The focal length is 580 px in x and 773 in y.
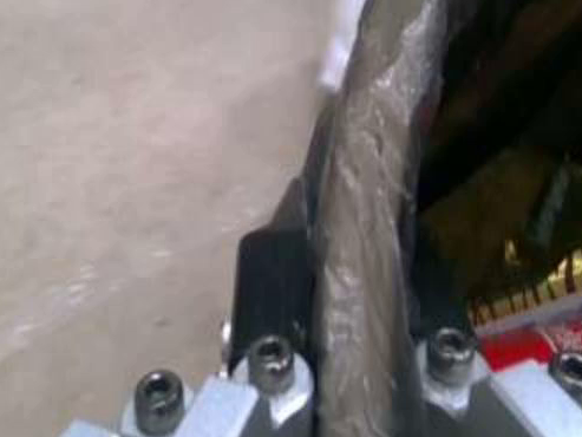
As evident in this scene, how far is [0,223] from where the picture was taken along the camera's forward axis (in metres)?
0.526

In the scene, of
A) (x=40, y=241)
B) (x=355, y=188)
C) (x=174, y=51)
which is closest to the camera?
(x=355, y=188)

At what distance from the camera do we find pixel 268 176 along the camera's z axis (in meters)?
0.588

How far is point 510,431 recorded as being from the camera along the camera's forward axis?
86 millimetres

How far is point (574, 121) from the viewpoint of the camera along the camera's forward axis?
193mm

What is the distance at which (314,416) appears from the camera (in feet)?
0.332

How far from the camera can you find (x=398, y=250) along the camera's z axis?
0.353 ft

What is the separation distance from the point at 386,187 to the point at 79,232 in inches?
18.47

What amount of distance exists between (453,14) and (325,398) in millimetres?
68

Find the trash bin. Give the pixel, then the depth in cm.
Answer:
(373, 157), 11.1 cm

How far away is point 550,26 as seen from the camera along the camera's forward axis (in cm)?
16.9

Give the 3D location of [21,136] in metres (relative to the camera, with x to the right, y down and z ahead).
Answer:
(-0.285, -0.065, 0.601)

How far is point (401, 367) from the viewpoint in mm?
102

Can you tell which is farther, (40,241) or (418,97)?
(40,241)

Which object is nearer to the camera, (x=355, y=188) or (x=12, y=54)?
(x=355, y=188)

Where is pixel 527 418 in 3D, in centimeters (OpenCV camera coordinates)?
(3.4, 2.1, 8.4)

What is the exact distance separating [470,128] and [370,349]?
0.105m

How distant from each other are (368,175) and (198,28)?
2.239 feet
